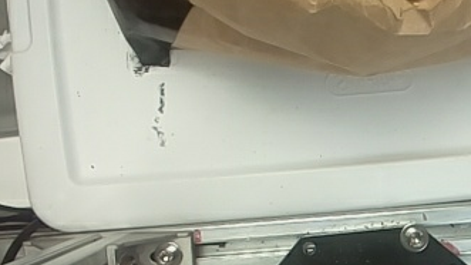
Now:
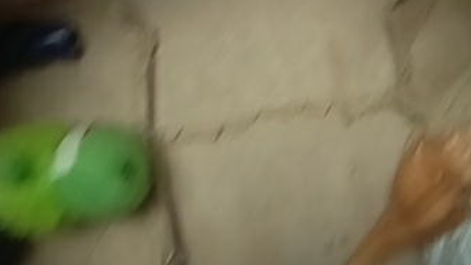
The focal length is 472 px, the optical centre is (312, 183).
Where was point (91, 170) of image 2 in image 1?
out of view
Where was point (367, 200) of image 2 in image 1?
out of view
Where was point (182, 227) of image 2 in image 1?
out of view
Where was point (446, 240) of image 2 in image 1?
out of view
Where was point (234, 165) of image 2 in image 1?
out of view
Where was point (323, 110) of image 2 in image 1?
out of view
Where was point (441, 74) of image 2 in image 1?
out of view
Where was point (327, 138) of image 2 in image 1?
out of view
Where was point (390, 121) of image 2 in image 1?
out of view
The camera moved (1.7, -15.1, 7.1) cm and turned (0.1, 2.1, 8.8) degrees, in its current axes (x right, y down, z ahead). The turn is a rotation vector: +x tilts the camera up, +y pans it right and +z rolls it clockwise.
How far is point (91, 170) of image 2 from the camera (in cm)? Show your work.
Match in image 1: out of view, so can't triangulate
Depth by eye: about 15.5 cm
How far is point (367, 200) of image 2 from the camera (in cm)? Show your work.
Match in image 1: out of view, so can't triangulate
Depth by eye: about 19.2 cm
